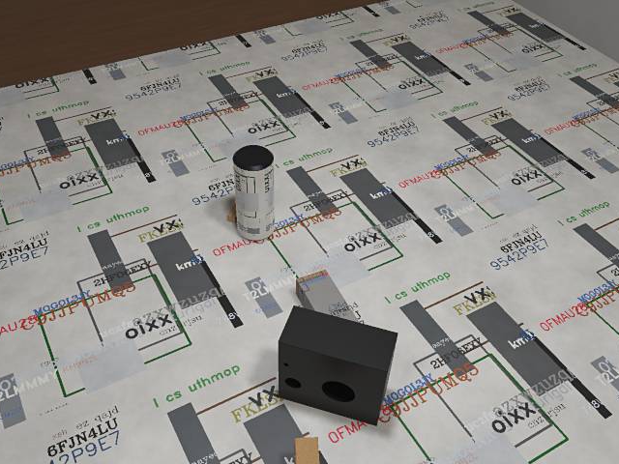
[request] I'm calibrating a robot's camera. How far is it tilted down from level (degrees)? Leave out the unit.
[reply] 44
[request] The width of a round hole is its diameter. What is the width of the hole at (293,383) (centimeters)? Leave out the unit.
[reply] 2
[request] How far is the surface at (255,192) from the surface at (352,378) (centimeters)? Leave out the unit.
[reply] 30
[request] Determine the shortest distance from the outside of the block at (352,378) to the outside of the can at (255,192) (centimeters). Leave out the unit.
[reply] 21
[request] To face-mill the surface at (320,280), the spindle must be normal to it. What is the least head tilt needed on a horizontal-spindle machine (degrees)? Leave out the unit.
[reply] 90
